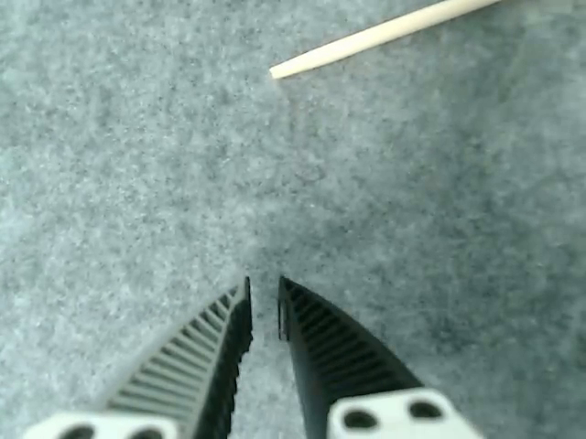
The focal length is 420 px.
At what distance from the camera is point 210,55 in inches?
5.28

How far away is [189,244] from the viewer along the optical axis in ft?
0.469

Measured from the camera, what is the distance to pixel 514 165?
0.134 metres

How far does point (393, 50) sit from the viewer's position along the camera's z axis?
128 millimetres

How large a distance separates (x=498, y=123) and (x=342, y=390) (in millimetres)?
98

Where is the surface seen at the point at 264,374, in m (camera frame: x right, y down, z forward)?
(-0.007, 0.054, 0.142)

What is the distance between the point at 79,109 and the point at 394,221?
0.115m

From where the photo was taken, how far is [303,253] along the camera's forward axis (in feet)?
0.459

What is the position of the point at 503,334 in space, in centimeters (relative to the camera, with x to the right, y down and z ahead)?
(7.0, 3.8, 13.5)

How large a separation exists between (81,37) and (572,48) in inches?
6.30

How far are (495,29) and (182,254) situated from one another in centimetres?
12.2

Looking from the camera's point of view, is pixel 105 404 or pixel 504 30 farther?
pixel 504 30

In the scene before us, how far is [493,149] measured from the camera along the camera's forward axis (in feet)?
0.442

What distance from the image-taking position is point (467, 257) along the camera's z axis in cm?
13.6

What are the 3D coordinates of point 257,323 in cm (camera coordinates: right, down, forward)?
(-0.9, 3.6, 14.1)

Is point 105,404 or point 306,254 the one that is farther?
point 306,254

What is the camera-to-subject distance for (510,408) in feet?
0.446

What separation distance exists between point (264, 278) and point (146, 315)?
1.70 inches

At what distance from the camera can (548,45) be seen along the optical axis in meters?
0.127

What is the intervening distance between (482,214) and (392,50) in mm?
59
